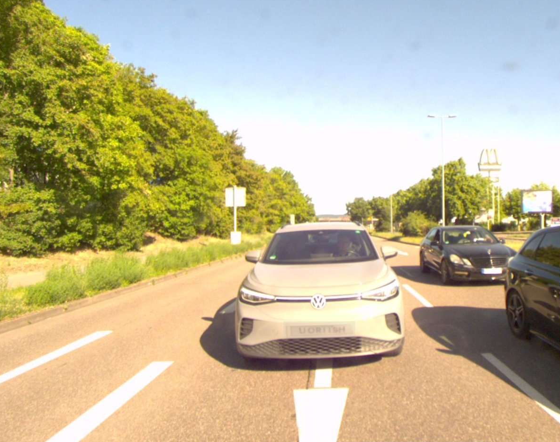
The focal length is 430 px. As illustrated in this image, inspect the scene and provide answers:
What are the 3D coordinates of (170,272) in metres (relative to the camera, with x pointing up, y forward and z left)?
(-1.77, 15.17, 3.55)

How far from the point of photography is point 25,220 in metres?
15.4

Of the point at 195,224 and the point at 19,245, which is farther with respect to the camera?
the point at 195,224

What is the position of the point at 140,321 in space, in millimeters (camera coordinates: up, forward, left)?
(-1909, 8580, 2553)

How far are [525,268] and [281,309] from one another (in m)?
3.42

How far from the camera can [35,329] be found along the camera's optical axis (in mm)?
8361

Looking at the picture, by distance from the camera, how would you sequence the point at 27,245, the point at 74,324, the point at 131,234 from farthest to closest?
the point at 131,234, the point at 27,245, the point at 74,324

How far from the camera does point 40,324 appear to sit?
27.9ft

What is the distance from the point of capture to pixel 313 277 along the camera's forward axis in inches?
205

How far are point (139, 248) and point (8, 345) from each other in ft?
51.6

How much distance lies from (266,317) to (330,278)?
951 mm

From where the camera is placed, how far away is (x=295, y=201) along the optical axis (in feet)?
251

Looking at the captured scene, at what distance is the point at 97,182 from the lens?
731 inches

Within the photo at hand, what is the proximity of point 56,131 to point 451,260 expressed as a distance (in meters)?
13.1

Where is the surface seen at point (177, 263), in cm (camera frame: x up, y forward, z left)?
(-149, 1551, 341)

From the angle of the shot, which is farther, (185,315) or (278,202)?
(278,202)

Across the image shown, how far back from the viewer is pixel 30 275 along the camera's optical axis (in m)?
14.8

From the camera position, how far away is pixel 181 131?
32210mm

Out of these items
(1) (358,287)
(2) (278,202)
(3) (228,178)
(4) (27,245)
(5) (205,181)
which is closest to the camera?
(1) (358,287)

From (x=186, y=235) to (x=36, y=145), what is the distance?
58.0 feet

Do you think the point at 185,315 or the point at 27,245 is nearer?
the point at 185,315

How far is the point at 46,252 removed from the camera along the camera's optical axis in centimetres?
1791

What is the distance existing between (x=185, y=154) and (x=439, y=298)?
2220 centimetres
